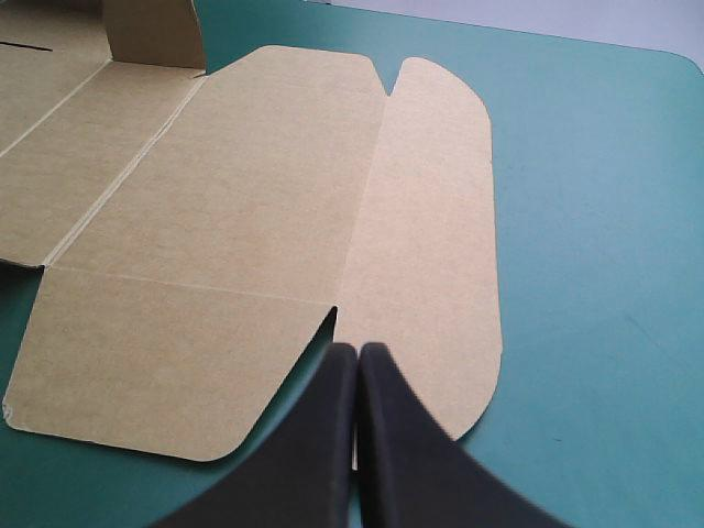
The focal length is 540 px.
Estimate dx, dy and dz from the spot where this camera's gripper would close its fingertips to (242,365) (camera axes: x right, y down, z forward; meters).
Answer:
(-0.061, 0.038, 0.177)

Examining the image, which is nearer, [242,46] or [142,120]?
[142,120]

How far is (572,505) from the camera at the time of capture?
0.259 metres

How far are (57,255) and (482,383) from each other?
27.2 cm

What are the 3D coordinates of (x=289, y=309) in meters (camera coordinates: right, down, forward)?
(-0.037, 0.043, 0.331)

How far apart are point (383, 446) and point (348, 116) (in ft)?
1.495

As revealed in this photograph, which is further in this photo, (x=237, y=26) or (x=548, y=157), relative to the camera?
(x=237, y=26)

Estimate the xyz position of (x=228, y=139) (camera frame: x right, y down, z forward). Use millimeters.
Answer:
(-105, -85, 466)

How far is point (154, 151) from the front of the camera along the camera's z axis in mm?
442

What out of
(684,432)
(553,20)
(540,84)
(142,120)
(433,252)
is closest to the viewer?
(684,432)

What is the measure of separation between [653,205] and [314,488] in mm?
454

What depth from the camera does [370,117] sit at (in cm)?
51.2

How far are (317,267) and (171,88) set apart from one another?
0.885 ft

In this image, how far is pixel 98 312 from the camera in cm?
31.8

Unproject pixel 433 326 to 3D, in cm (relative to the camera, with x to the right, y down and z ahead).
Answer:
(5.1, 5.3, 33.1)

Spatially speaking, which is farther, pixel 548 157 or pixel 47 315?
pixel 548 157

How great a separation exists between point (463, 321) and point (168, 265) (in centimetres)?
19.0

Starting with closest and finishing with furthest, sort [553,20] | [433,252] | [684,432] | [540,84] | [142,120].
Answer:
1. [684,432]
2. [433,252]
3. [142,120]
4. [540,84]
5. [553,20]

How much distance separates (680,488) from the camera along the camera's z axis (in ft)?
0.885

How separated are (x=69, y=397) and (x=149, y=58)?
37.6 centimetres

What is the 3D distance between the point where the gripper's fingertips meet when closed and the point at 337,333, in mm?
200

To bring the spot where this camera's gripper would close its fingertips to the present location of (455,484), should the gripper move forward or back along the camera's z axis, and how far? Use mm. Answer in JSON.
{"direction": "back", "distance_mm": 53}

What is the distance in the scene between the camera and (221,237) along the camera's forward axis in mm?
374

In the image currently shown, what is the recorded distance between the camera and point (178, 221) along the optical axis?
38.2cm

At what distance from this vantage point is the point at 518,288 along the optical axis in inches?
14.21

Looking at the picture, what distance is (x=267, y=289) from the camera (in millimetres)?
341

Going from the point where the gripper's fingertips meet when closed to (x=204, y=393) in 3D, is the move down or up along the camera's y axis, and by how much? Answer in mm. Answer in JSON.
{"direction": "down", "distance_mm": 49}
